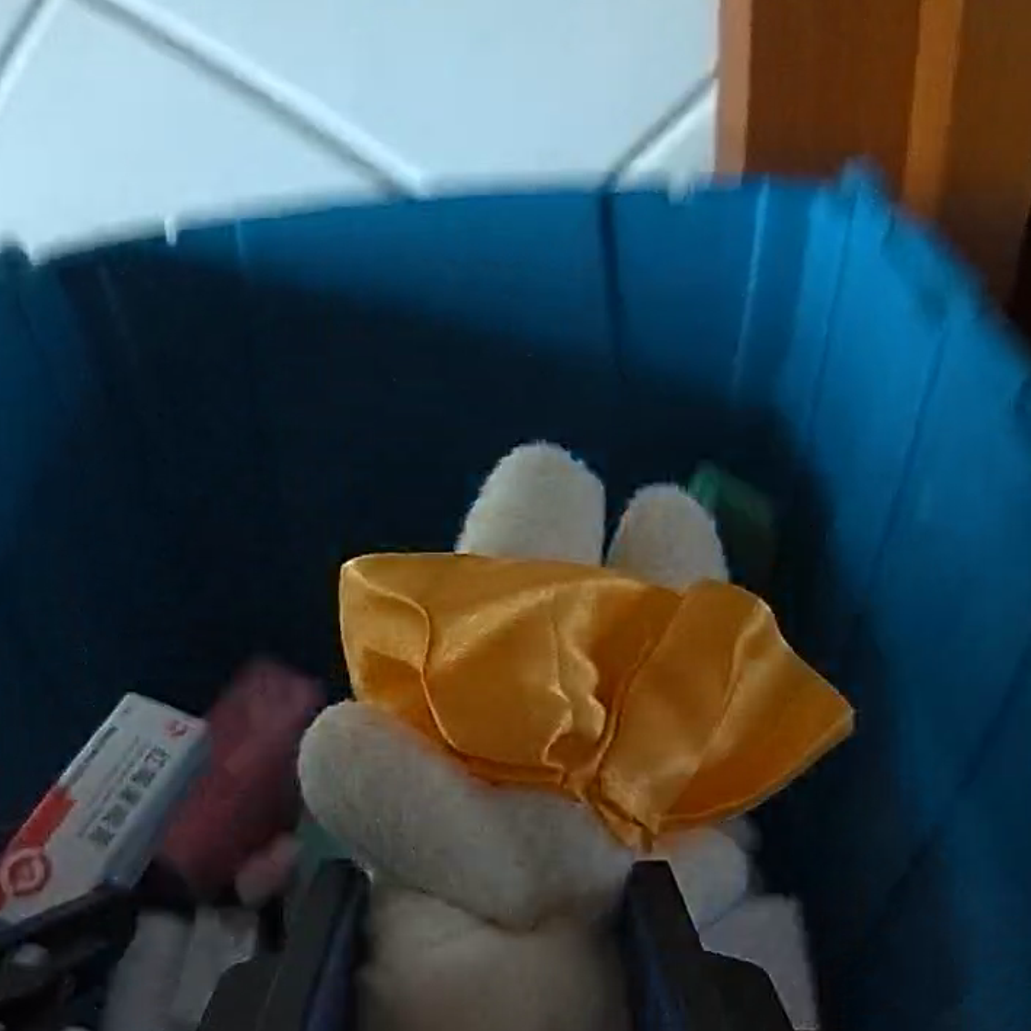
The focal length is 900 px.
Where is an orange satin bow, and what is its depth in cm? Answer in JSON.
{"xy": [588, 694], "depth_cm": 11.8}
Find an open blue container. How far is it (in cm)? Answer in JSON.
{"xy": [1020, 710], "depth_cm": 22.5}
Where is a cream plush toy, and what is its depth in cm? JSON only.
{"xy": [496, 969], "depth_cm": 10.3}
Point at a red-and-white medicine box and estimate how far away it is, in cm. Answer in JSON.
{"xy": [92, 807], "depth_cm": 18.2}
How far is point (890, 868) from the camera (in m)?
0.310
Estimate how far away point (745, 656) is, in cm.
12.2
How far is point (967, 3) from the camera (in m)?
0.380
